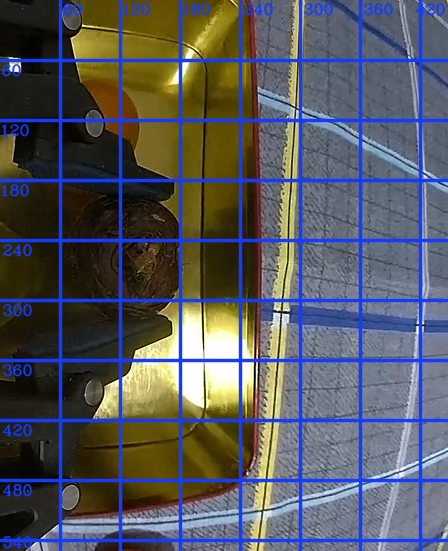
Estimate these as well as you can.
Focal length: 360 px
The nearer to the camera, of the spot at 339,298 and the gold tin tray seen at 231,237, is the gold tin tray seen at 231,237.
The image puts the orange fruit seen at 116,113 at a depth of 0.11 m.
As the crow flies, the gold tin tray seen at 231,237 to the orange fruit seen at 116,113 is 0.06 m.
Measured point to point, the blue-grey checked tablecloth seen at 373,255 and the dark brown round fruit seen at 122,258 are 0.14 m apart.
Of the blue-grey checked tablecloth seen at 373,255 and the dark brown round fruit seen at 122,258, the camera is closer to the dark brown round fruit.
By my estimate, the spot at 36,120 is 0.06 m from the camera.
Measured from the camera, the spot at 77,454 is 0.12 m away.
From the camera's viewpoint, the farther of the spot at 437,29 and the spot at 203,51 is the spot at 437,29.
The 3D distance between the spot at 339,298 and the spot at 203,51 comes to 0.14 m.
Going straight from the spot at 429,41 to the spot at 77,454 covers 0.39 m.
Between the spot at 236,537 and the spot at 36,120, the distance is 0.19 m.
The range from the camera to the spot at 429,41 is 0.24 m.
